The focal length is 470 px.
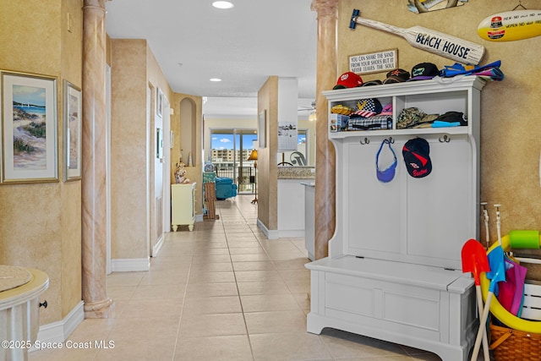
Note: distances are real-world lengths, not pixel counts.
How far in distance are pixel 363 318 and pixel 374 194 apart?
90 centimetres

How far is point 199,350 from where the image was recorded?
3035 millimetres

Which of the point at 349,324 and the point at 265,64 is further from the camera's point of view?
the point at 265,64

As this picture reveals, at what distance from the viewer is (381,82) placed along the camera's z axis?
11.1ft

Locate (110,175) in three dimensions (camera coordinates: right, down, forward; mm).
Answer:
(-1765, -56, 5160)

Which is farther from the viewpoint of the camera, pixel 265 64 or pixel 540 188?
pixel 265 64

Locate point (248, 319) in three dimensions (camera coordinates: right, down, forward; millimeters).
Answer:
(-173, 1078, 3617)

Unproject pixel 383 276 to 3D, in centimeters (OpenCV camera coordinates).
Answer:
(72, 61, 298)

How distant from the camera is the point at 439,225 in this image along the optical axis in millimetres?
3191

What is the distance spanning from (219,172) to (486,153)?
13.0 metres

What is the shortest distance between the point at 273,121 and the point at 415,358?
5.05 m

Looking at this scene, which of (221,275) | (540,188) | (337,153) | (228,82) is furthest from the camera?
(228,82)

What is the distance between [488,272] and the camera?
270 centimetres

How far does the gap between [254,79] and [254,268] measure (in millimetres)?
3534

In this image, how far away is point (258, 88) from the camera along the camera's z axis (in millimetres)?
8547

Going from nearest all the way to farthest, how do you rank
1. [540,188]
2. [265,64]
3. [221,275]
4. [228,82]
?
[540,188] → [221,275] → [265,64] → [228,82]

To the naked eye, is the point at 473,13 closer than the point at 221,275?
Yes

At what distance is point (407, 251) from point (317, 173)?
0.98 m

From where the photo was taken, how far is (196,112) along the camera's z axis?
31.1 feet

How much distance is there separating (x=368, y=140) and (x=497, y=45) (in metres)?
1.04

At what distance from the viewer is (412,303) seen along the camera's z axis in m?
2.88

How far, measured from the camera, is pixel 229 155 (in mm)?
15609

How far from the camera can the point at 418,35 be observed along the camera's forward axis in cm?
323
